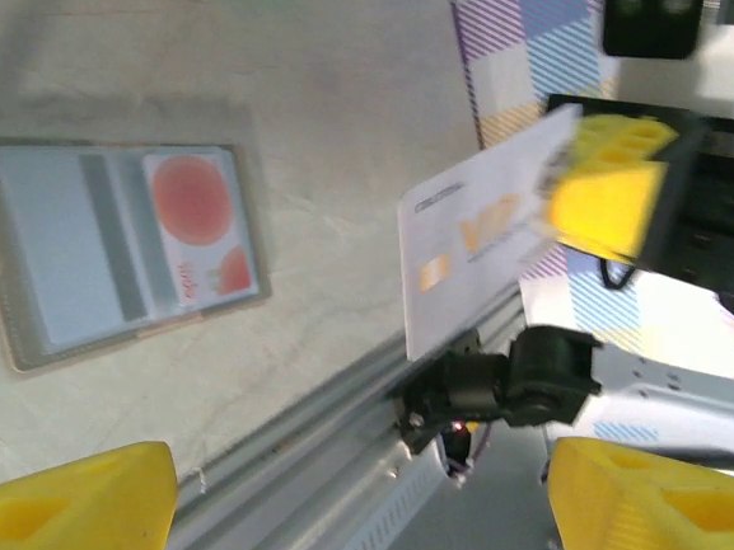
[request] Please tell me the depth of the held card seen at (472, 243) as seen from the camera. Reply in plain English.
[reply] The held card seen at (472, 243) sits about 14.5 centimetres away.
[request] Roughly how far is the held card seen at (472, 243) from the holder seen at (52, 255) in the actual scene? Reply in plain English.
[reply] Straight line: 19.3 centimetres.
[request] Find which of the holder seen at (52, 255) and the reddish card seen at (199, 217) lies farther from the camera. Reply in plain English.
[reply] Probably the reddish card.
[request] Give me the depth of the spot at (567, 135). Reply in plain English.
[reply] 16.7 centimetres or so.
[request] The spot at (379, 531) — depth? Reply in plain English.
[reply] Close to 41.9 centimetres.
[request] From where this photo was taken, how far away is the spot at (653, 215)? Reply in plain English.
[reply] Around 17.4 centimetres.
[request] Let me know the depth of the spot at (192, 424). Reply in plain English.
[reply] The depth is 28.4 centimetres.
